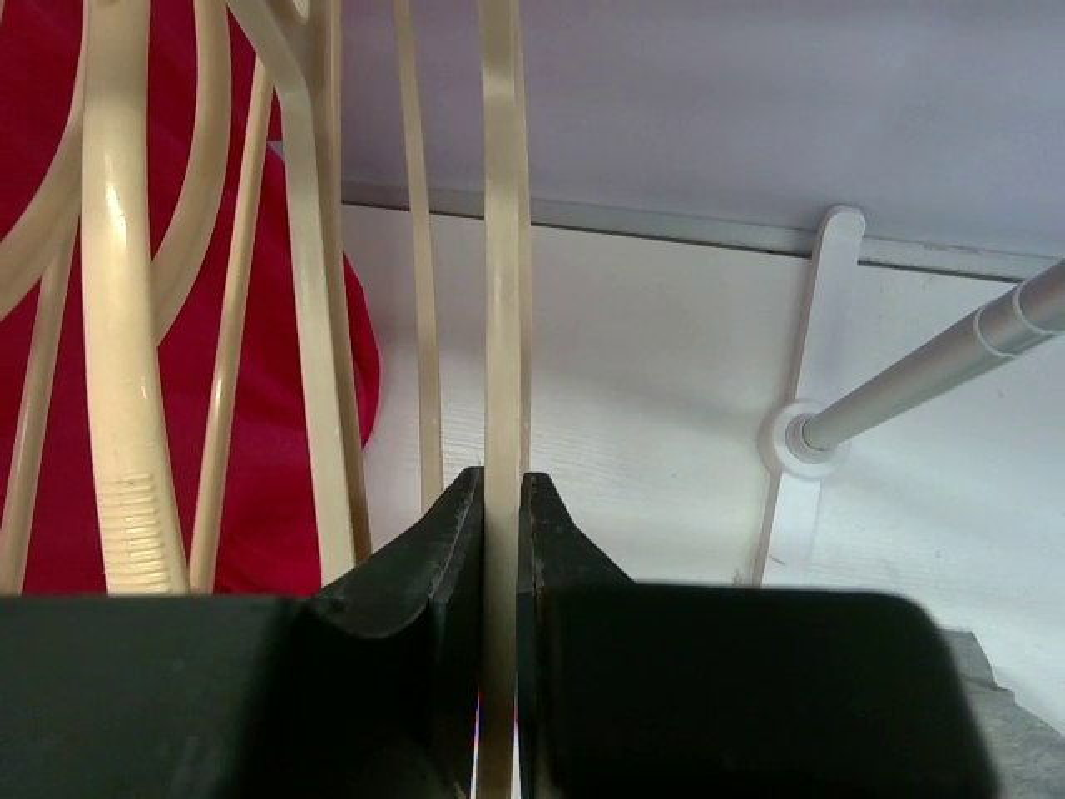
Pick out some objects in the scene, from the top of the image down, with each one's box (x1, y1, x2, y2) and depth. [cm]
red cloth: [0, 0, 379, 594], 45.2 cm
white metal closet rod: [795, 261, 1065, 451], 21.2 cm

